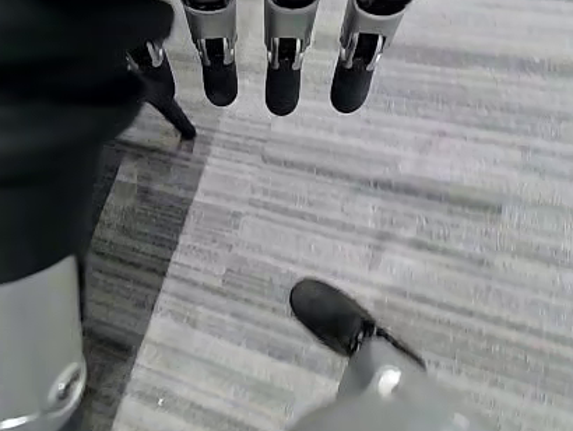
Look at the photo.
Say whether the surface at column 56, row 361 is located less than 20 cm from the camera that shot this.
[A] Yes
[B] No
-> A
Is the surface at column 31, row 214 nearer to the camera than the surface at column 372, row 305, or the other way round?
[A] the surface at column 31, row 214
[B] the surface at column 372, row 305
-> A
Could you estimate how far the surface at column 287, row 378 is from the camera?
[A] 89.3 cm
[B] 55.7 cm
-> B
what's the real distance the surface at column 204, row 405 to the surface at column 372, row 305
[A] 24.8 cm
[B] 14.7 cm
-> A
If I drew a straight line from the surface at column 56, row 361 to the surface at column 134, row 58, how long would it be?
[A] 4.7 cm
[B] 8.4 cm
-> B
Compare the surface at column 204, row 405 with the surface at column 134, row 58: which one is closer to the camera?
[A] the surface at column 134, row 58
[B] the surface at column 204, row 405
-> A
